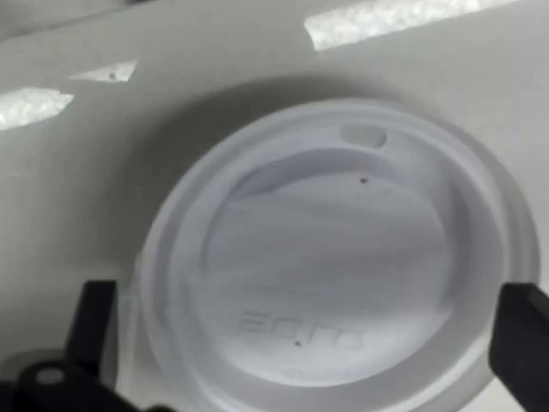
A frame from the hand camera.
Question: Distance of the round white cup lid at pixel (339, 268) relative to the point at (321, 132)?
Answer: About 33 millimetres.

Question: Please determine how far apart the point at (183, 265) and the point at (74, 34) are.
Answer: About 57 millimetres.

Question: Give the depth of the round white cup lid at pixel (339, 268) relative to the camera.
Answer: About 168 millimetres.

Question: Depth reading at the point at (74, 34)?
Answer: About 152 millimetres.

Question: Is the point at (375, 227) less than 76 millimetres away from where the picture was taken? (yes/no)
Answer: No.

